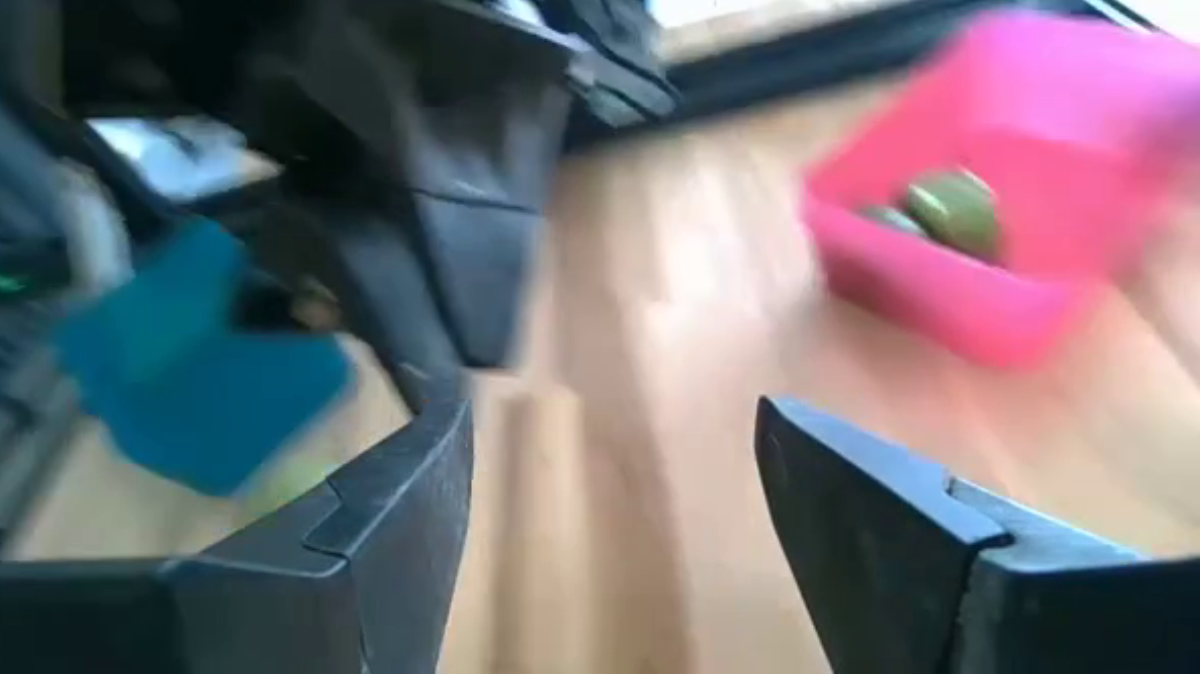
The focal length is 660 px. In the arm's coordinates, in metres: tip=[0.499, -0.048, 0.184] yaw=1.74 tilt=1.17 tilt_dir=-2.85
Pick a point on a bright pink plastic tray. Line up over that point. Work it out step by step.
Bright pink plastic tray: pixel (1045, 106)
Going straight down, the gripper lands: below the picture
Gap right in the picture: about 0.233 m
Gap up in the picture: about 0.287 m
Picture right, in the arm's axes = (cos(yaw), sin(yaw)) = (cos(1.74), sin(1.74)) = (-0.168, 0.986)
Picture up, in the arm's axes = (-sin(yaw), cos(yaw)) = (-0.986, -0.168)
Move = gap right * picture right + gap up * picture up = 0.233 * (-0.168, 0.986) + 0.287 * (-0.986, -0.168) = (-0.322, 0.182) m
Target = tip + move = (0.499, -0.048) + (-0.322, 0.182) = (0.177, 0.134) m
Length of the move = sqrt((-0.322)^2 + 0.182^2) = 0.370 m
Lined up to begin with (within 0.02 m)? 0.370 >= 0.02, so no
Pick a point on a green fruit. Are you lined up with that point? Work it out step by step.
Green fruit: pixel (950, 201)
Going straight down, the gripper lands: below the picture
Gap right in the picture: about 0.145 m
Gap up in the picture: about 0.202 m
Picture right, in the arm's axes = (cos(yaw), sin(yaw)) = (cos(1.74), sin(1.74)) = (-0.168, 0.986)
Picture up, in the arm's axes = (-sin(yaw), cos(yaw)) = (-0.986, -0.168)
Move = gap right * picture right + gap up * picture up = 0.145 * (-0.168, 0.986) + 0.202 * (-0.986, -0.168) = (-0.224, 0.109) m
Target = tip + move = (0.499, -0.048) + (-0.224, 0.109) = (0.275, 0.061) m
Length of the move = sqrt((-0.224)^2 + 0.109^2) = 0.249 m
Lined up (within 0.02 m)? 0.249 >= 0.02, so no
